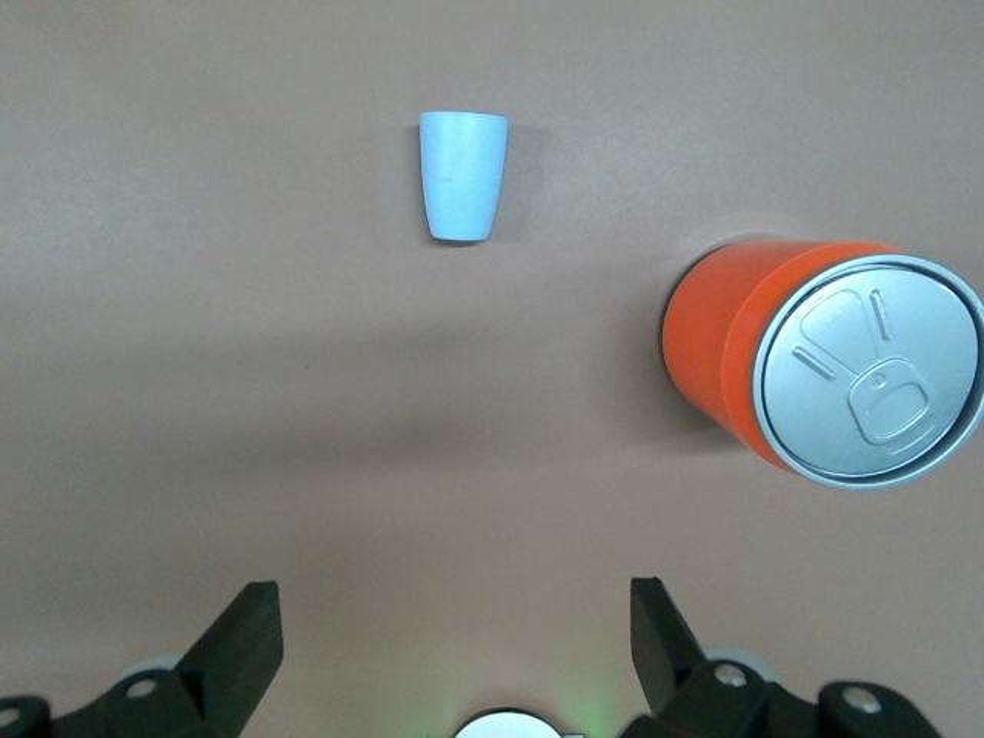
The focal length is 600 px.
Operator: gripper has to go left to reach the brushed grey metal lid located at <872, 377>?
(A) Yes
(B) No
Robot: (B)
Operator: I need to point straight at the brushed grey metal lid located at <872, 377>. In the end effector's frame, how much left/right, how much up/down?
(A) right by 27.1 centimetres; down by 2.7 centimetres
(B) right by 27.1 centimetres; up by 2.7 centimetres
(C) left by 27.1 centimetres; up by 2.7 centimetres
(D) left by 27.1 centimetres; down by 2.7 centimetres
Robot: (B)
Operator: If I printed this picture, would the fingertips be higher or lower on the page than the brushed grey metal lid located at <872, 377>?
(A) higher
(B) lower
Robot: (B)
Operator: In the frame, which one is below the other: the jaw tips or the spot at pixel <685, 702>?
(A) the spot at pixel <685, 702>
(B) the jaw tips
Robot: (A)
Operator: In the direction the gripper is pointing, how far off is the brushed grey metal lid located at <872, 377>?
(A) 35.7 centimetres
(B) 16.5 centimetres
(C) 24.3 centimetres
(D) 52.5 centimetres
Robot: (C)
